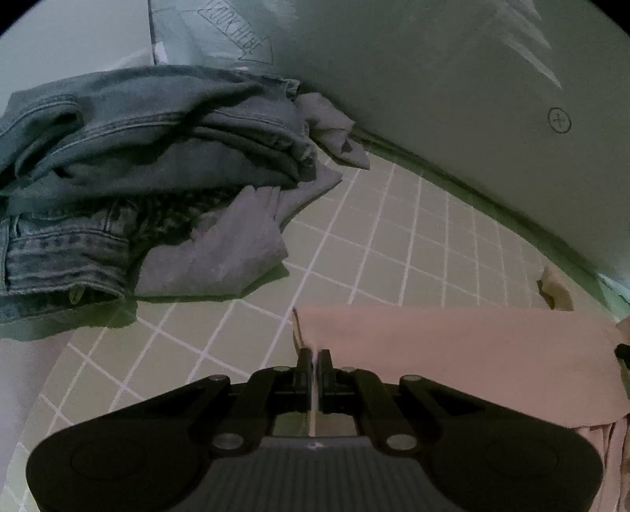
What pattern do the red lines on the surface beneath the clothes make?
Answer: The lines are white, not red, and they form a grid.
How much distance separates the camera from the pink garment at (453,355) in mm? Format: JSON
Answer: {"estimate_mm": 192}
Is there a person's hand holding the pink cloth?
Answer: No, no hand is visible.
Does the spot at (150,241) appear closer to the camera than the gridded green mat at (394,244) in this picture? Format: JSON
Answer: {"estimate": true}
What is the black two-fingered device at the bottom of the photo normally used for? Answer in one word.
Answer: Gripping
